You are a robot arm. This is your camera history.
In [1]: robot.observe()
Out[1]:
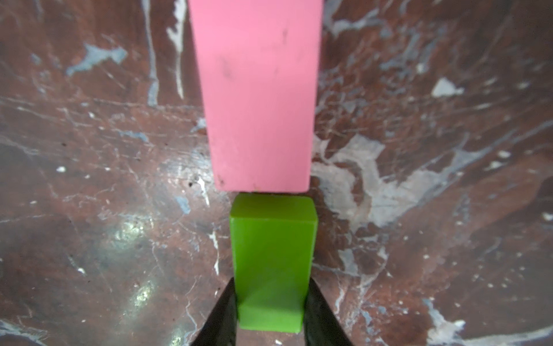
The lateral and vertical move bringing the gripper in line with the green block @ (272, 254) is 0.0 cm to the right and 3.2 cm up.
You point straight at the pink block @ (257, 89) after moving 0.4 cm to the left and 8.4 cm up.
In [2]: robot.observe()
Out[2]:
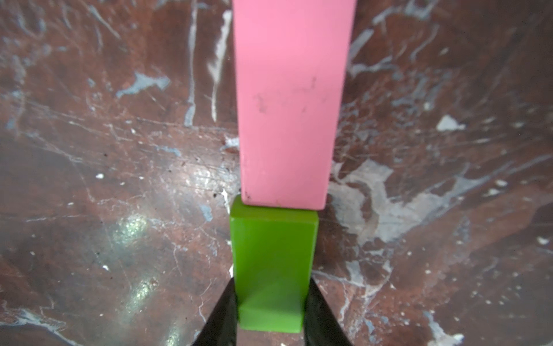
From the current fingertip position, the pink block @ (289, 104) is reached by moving 0.5 cm to the right, 8.0 cm up and 0.7 cm back.
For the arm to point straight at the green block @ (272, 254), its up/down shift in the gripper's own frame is 3.1 cm up.
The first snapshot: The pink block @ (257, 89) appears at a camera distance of 4.7 cm.
